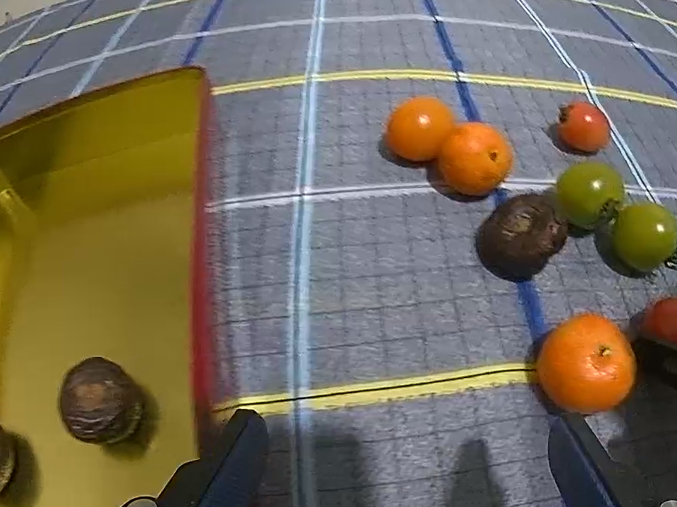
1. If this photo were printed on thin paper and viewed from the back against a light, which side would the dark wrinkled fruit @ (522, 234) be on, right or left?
Left.
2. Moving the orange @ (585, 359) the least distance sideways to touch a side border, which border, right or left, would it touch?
Right.
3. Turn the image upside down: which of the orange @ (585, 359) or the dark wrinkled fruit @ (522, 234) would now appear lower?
The dark wrinkled fruit.
